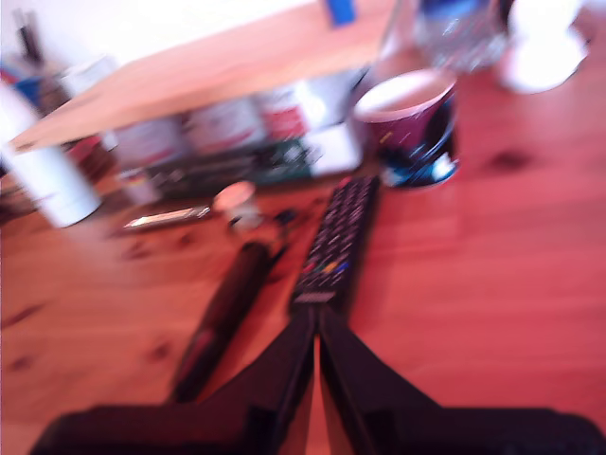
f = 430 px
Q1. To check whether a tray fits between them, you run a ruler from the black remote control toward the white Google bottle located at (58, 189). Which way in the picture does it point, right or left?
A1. left

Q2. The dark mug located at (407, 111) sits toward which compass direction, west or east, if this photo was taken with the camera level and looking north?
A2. east

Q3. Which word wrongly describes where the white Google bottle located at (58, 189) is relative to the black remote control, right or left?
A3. right

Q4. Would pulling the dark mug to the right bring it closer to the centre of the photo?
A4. no

